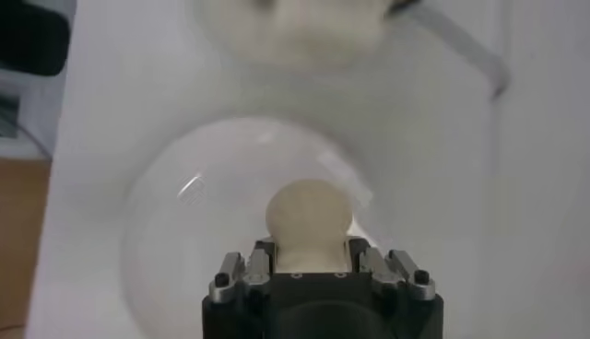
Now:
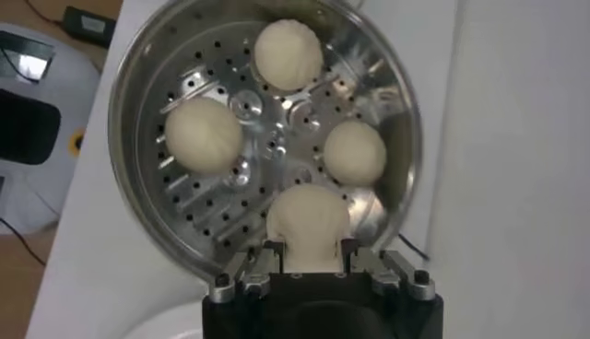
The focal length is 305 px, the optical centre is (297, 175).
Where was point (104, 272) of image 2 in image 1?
[132, 83]
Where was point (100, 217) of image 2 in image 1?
[119, 18]
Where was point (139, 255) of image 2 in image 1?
[170, 64]
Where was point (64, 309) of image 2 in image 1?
[92, 125]
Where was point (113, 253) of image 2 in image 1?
[140, 61]
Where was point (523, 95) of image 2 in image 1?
out of view
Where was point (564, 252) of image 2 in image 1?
out of view
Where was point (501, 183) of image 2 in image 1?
out of view
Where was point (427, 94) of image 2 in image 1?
out of view
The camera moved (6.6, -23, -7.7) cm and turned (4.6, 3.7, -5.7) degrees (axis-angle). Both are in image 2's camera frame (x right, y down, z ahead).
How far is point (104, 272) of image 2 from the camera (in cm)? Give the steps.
In image 1: (132, 83)
Lens distortion: small
Without the rotation = (132, 83) rotated by (-4.6, -3.7, 5.7) degrees = (119, 89)
Parallax in y = 89 - 272 = -183 px
Pixels from centre = 89 - 175 = -86 px
Depth = (focal length · move down - pixels from centre · move ahead) / parallax = (305 · (-23) - (-86) · (-7.7)) / (-183) = (-7015 - 662.2) / (-183) = -7677.2 / (-183) = 42.0 cm
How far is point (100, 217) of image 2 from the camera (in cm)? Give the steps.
In image 1: (119, 18)
Lens distortion: small
Without the rotation = (119, 18) rotated by (-4.6, -3.7, 5.7) degrees = (115, 25)
Parallax in y = 25 - 217 = -192 px
Pixels from centre = 25 - 175 = -150 px
Depth = (focal length · move down - pixels from centre · move ahead) / parallax = (305 · (-23) - (-150) · (-7.7)) / (-192) = (-7015 - 1155) / (-192) = -8170 / (-192) = 42.6 cm
